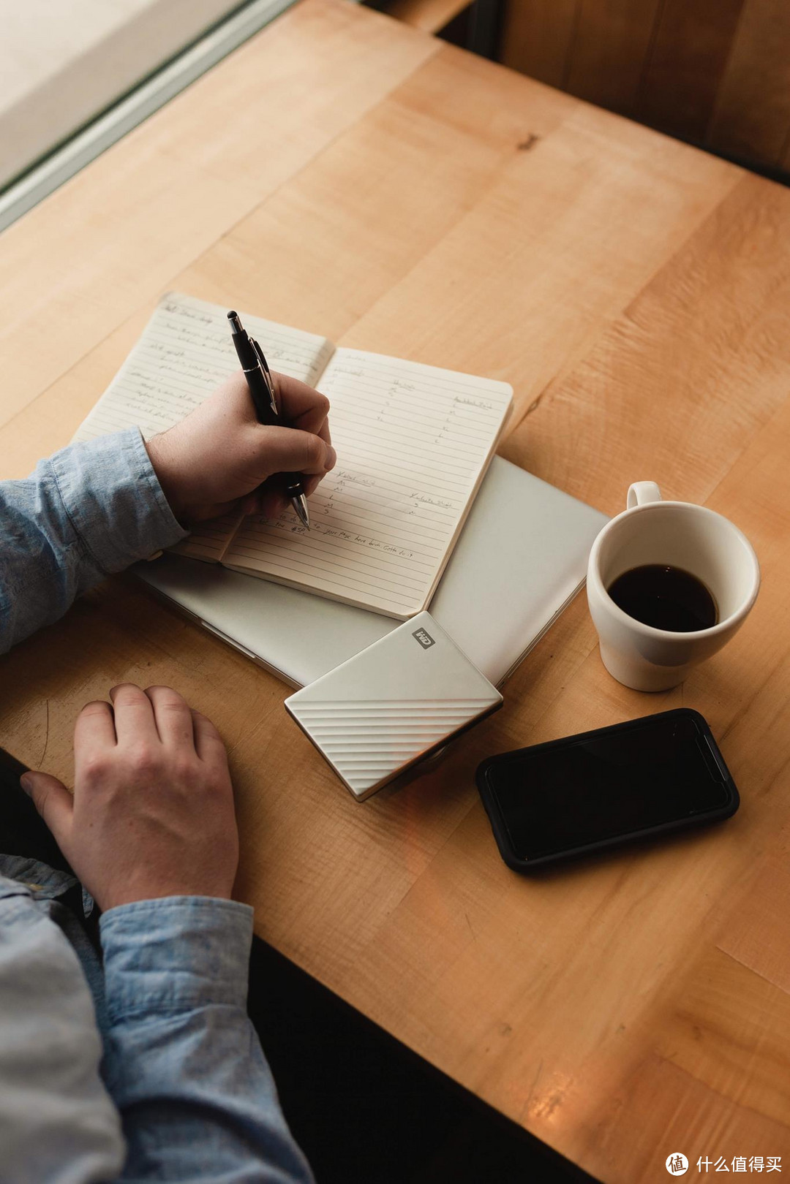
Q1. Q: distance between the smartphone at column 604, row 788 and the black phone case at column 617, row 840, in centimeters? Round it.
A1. ~3 cm

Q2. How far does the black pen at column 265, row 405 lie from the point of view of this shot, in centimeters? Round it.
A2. ~73 cm

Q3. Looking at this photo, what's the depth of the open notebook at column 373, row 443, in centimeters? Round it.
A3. ~78 cm

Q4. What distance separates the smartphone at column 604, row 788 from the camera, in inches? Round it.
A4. ~26 in

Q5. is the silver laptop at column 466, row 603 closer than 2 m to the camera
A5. yep

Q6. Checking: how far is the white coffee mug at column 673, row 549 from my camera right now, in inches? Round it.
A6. ~27 in

